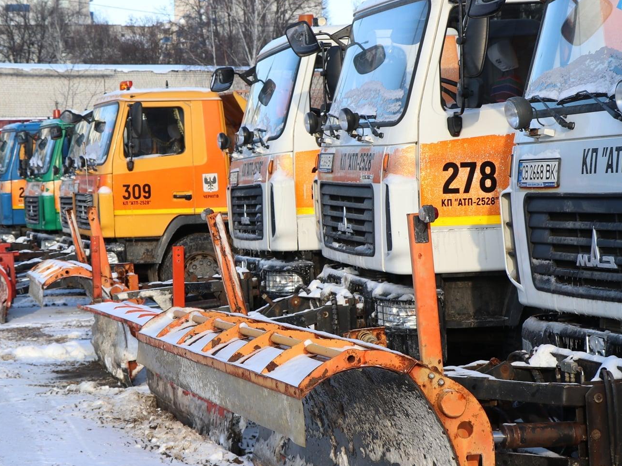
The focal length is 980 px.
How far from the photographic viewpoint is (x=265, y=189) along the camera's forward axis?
28.5 feet

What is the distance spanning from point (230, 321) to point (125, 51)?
52239 mm

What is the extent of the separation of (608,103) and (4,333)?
8773 millimetres

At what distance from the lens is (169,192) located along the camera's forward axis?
1230 centimetres

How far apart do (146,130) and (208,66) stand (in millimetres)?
27413

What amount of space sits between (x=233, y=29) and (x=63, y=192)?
28.6m

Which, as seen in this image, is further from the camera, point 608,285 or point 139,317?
point 139,317

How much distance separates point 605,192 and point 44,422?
445 centimetres

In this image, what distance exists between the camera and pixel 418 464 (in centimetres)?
387

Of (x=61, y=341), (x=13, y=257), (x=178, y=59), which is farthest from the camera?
(x=178, y=59)

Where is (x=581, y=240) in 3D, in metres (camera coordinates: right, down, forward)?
(1.19, 0.03, 4.43)

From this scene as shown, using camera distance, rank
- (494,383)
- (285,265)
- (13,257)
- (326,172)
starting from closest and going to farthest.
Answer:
(494,383) → (326,172) → (285,265) → (13,257)

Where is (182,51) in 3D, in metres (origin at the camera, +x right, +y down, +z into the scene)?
(-6.45, -9.17, 49.10)

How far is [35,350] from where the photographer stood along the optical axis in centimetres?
978

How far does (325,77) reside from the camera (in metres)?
8.05

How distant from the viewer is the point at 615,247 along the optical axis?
4236mm

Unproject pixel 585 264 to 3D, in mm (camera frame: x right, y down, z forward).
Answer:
(1195, 139, 4382)

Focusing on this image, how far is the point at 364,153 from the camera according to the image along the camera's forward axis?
6460mm

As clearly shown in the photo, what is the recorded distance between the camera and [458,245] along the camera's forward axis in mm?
5978

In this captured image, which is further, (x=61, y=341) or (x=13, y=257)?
(x=13, y=257)

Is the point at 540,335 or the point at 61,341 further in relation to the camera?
the point at 61,341

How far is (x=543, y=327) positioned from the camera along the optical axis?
4.72m

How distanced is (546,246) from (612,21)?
3.48 ft
